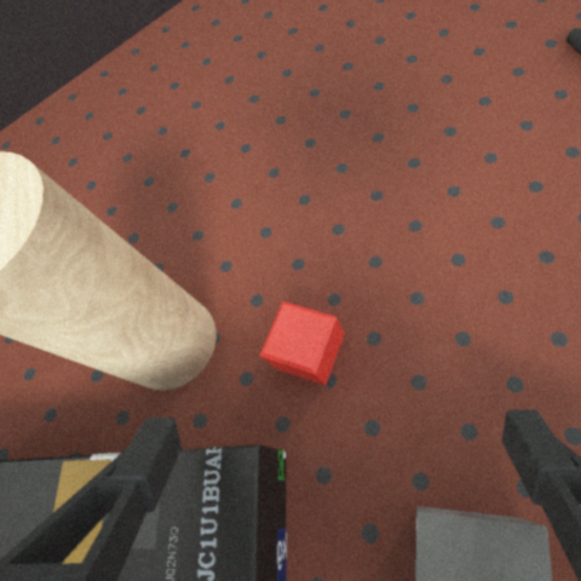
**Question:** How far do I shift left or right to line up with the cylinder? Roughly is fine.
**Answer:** 0.06 m left

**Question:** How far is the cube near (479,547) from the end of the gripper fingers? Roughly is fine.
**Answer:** 0.04 m

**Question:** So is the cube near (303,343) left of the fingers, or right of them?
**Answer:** left

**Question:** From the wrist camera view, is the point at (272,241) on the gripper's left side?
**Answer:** yes

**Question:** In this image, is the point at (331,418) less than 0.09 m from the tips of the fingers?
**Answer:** yes

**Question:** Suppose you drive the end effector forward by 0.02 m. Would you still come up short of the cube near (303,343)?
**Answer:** yes

